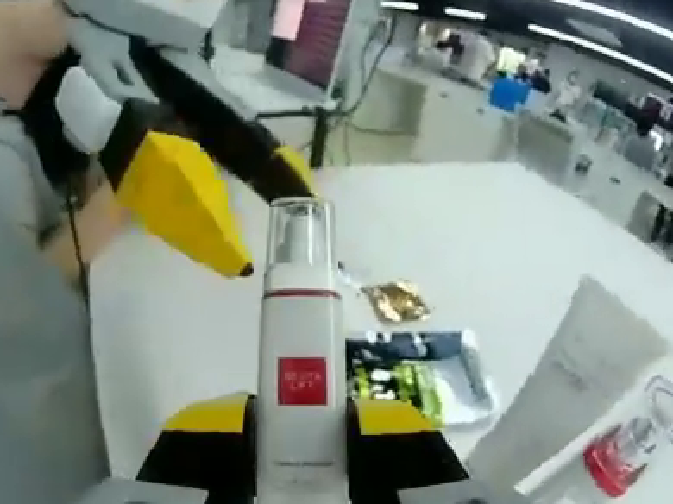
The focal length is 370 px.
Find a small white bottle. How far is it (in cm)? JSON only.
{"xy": [301, 377], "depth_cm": 10.4}
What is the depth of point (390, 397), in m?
0.284
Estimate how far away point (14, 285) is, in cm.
23.7
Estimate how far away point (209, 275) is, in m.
0.402
